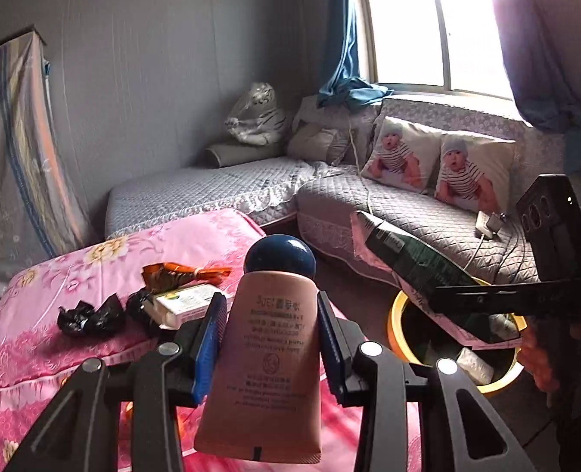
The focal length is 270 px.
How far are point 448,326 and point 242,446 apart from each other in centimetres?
19.2

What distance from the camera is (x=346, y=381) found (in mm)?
67

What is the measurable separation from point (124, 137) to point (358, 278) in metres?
1.787

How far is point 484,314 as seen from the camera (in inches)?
5.55

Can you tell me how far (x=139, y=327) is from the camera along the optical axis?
34.1 cm

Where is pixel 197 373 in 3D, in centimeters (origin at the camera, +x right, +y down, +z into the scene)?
(-2.7, 4.1, 6.8)

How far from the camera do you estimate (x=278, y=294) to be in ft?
0.326

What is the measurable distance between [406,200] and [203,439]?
3.859ft

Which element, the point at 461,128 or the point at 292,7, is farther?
the point at 292,7

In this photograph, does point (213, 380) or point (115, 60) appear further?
point (115, 60)

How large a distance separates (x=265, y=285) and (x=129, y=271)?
0.490 metres

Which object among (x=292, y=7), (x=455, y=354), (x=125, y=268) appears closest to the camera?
(x=455, y=354)

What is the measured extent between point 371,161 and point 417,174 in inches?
11.68

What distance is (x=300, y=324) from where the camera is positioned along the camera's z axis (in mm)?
95

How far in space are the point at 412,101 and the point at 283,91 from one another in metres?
1.194

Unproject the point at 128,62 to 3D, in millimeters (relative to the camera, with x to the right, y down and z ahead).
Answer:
(-1119, -1234, 1306)

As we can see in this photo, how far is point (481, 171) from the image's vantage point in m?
0.933

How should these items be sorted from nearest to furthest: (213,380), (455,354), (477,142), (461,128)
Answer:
(213,380), (455,354), (477,142), (461,128)

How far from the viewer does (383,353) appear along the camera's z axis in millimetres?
76

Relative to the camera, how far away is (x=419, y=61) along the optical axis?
152.8 centimetres

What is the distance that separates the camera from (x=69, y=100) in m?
1.145

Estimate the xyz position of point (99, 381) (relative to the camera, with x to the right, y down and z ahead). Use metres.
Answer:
(-0.053, 0.042, 0.052)

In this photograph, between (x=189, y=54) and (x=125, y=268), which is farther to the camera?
(x=189, y=54)
